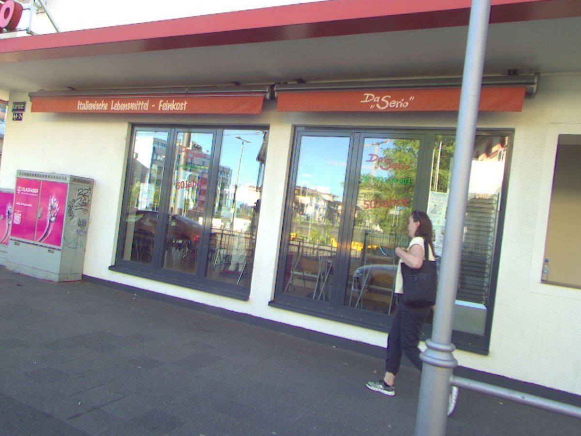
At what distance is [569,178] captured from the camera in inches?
273

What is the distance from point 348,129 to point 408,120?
774mm

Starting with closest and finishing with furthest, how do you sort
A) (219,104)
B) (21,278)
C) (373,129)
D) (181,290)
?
(373,129), (219,104), (181,290), (21,278)

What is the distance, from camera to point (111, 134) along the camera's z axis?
7.92 metres

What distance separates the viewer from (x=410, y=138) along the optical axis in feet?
19.3

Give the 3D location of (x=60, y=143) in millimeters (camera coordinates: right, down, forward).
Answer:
(-4221, -1314, 8417)

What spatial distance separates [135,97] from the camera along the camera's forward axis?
7166 mm

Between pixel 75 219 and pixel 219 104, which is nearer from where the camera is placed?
pixel 219 104

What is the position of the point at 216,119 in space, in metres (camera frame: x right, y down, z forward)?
(-1.11, -1.41, 7.03)

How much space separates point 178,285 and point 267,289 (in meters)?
1.44

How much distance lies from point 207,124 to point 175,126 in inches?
25.6

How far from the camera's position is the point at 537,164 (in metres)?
5.31

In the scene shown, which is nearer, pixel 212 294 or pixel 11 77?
pixel 212 294

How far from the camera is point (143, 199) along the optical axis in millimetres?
7656

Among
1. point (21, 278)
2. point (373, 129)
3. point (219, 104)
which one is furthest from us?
point (21, 278)

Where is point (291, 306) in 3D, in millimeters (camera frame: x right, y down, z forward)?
(4, 1138, 6382)

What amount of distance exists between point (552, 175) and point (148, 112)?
5.30 m

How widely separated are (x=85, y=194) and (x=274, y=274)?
147 inches

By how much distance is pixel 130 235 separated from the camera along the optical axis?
26.3ft

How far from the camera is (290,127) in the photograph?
6497 mm

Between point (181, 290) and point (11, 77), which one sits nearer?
point (181, 290)

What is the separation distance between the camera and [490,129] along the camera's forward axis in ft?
18.1

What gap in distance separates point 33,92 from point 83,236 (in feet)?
10.3
